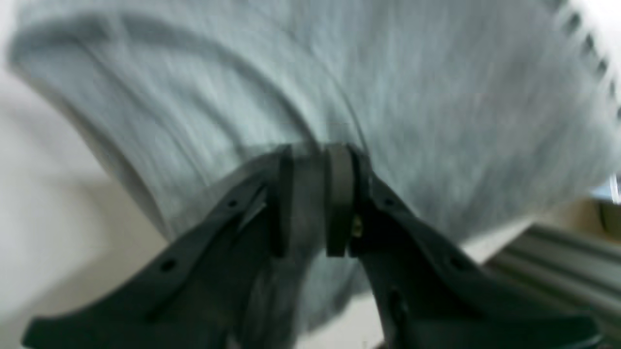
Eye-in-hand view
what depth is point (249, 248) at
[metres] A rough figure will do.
0.08 metres
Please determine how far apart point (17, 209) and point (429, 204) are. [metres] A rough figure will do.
0.21 metres
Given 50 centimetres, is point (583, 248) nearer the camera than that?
yes
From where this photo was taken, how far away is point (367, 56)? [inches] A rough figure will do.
5 inches
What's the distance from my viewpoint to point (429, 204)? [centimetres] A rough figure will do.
14 centimetres
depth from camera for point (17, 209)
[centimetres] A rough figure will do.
13 centimetres
